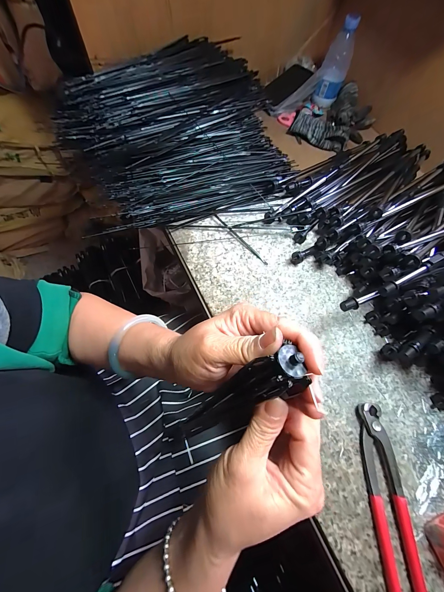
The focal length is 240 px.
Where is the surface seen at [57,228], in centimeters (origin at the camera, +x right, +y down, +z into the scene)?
(-86.1, -35.5, 127.2)

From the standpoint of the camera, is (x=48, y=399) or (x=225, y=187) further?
(x=225, y=187)

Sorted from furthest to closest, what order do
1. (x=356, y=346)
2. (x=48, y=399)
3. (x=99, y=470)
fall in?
(x=356, y=346) > (x=99, y=470) > (x=48, y=399)

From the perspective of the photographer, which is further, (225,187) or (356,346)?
(225,187)

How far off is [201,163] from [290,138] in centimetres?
28.3

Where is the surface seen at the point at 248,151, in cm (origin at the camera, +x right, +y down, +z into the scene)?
(5.0, -27.4, 46.1)

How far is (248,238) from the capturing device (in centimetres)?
41.6

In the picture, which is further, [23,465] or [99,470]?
[99,470]

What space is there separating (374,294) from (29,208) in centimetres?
145.2

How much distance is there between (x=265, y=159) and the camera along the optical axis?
1.538 feet

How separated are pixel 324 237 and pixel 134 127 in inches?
14.89

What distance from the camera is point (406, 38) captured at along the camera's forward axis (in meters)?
0.496

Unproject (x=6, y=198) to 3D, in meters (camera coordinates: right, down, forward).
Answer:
(-0.938, -0.426, 1.059)

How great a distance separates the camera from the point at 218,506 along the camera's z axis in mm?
154

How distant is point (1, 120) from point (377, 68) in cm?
111.1

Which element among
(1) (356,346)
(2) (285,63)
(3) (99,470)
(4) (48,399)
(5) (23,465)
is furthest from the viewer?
(2) (285,63)

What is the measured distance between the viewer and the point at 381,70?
1.792 ft

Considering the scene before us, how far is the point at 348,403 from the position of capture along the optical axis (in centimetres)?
31.5

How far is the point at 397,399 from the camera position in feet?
1.057

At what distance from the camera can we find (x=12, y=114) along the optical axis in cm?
79.3

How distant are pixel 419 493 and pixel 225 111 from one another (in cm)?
64.3

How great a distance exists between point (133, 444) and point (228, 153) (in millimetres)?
512

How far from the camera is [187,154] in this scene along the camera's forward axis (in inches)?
17.25
